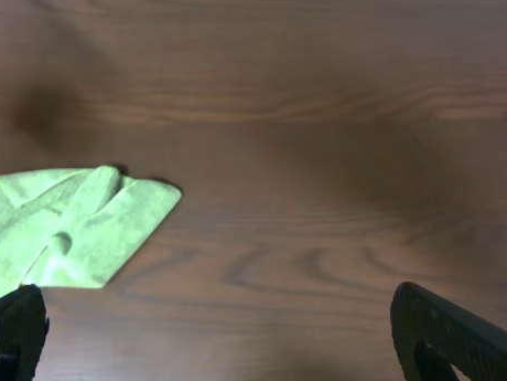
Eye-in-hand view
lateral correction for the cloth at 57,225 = left
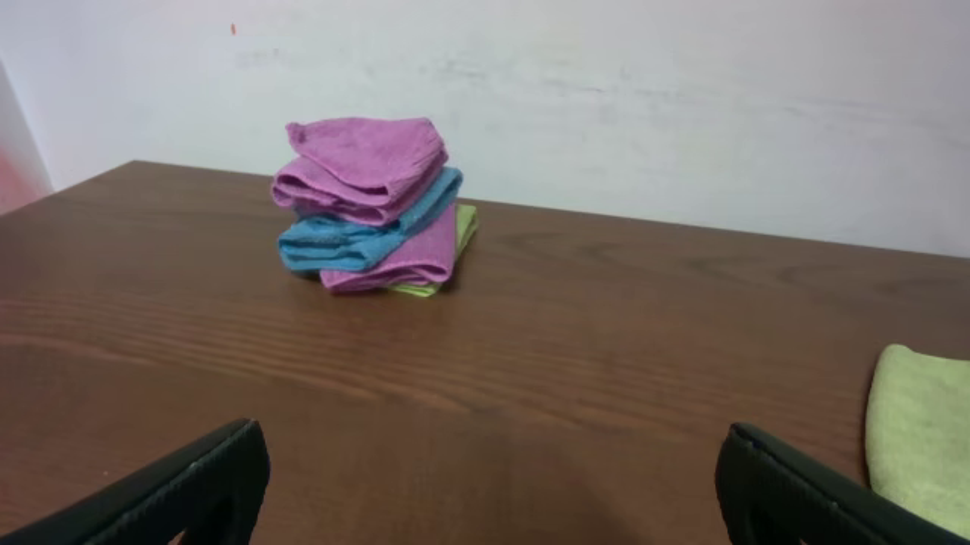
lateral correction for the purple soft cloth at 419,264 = left
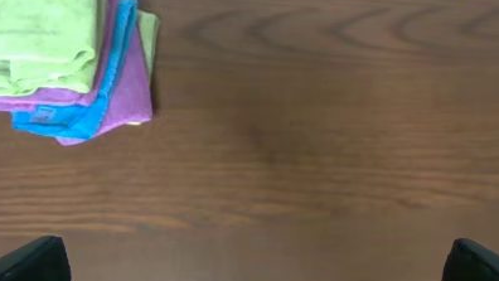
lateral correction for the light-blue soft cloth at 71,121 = left
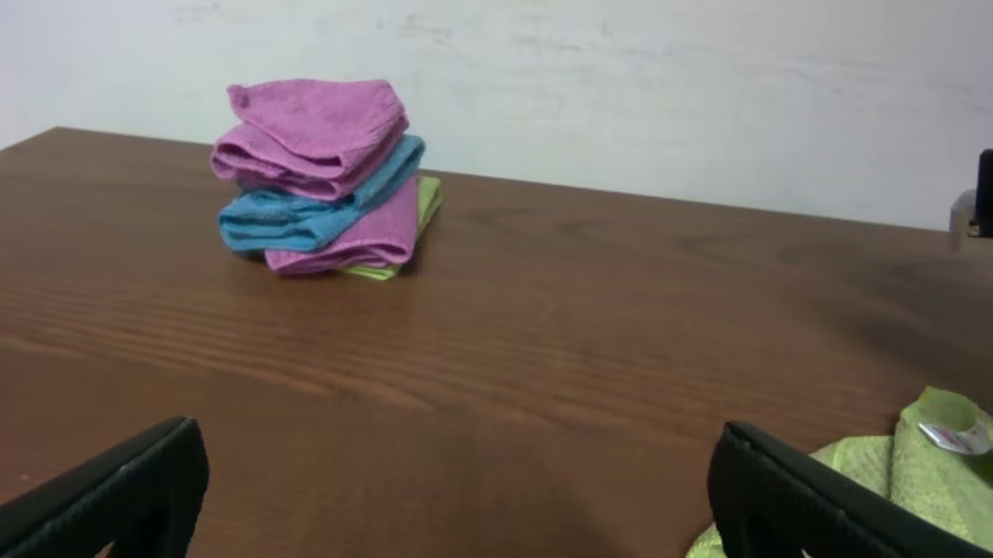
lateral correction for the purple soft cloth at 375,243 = left
